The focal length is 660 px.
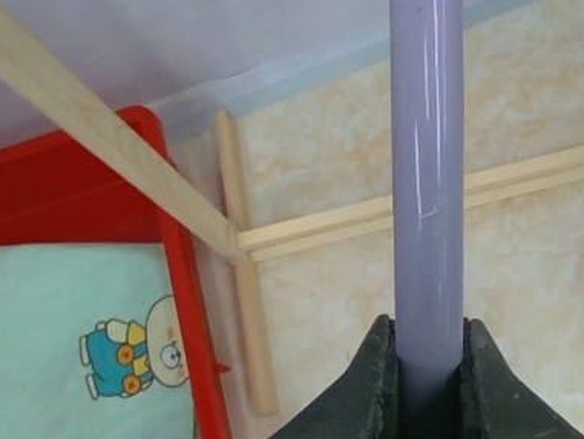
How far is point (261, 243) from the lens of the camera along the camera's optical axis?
56.7cm

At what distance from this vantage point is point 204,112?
2.161ft

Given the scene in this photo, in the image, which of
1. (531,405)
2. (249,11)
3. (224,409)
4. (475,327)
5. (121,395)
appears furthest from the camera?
(249,11)

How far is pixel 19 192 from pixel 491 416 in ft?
1.99

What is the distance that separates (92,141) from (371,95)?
1.010 ft

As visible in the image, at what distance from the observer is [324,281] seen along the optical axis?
565 mm

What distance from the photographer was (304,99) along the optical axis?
2.081 ft

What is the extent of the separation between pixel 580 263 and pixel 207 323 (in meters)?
0.30

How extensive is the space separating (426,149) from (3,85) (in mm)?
562

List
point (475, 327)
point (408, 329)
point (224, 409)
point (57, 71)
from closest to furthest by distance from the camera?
point (408, 329) → point (475, 327) → point (57, 71) → point (224, 409)

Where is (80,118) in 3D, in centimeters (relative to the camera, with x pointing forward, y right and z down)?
(35.5, -10.0, -4.9)

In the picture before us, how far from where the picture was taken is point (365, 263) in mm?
561

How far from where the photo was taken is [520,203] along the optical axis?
0.54 m

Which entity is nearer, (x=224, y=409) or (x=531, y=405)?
(x=531, y=405)

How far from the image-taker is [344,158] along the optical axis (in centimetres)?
60.1

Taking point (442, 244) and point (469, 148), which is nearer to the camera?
point (442, 244)

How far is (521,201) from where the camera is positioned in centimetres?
54.0

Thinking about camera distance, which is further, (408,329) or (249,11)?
(249,11)

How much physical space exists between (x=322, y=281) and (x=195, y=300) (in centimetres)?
10.9

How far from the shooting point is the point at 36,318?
58.5 centimetres

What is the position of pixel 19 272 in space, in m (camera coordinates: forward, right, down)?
(0.590, -0.215, 0.044)

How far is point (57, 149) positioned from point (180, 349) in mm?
193

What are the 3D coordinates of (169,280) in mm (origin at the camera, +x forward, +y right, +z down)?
(573, -97, 50)
